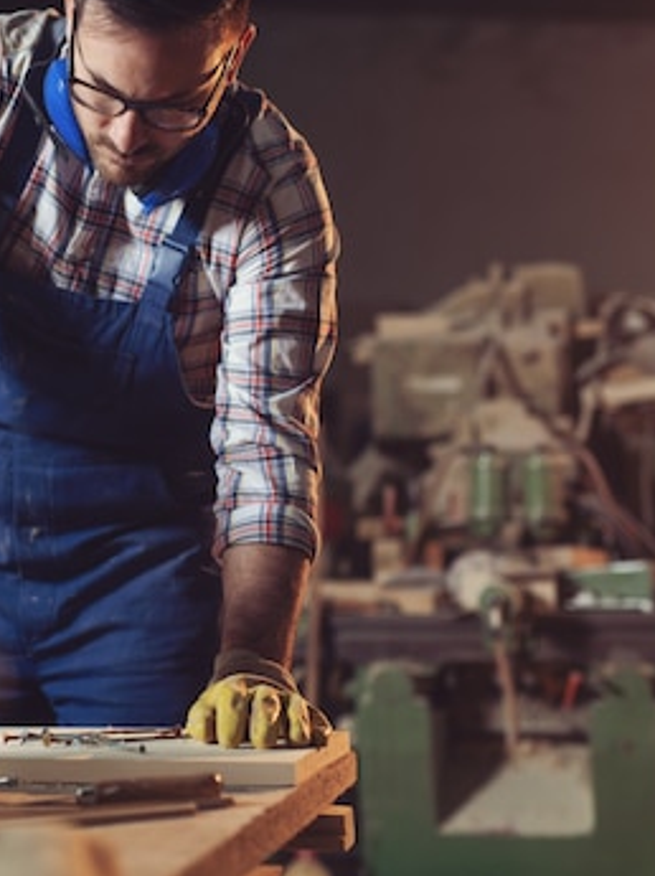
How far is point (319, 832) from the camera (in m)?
2.041
